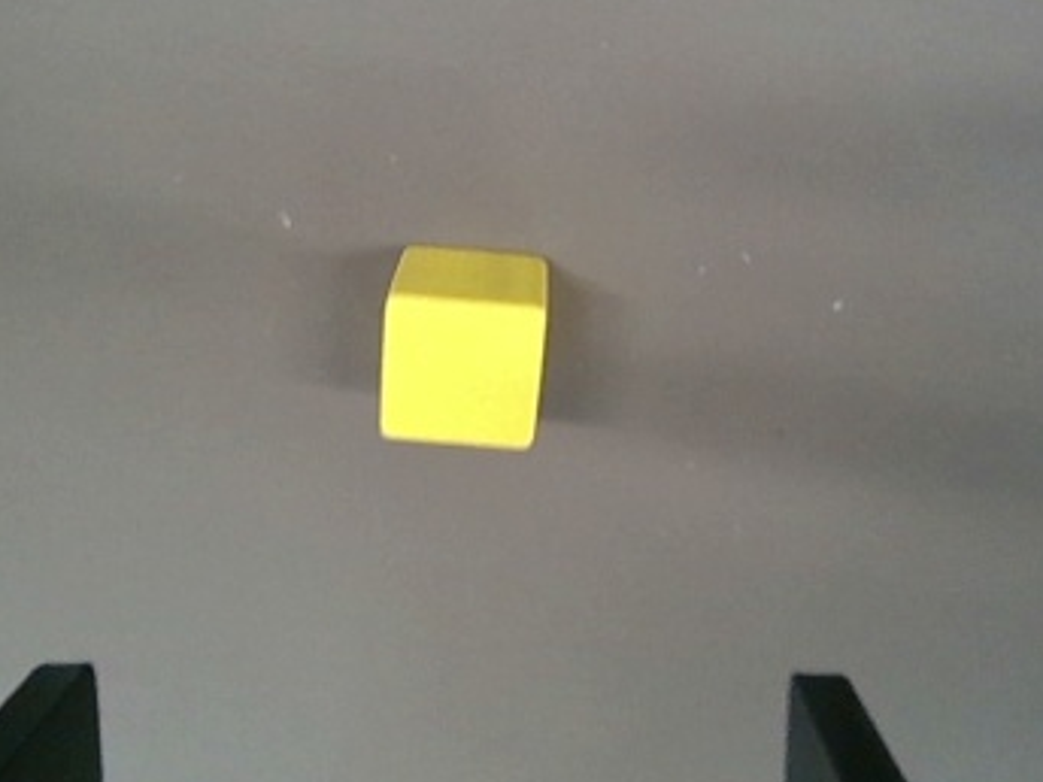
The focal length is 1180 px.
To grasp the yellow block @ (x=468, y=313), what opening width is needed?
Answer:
50 millimetres
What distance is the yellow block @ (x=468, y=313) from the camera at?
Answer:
362 millimetres
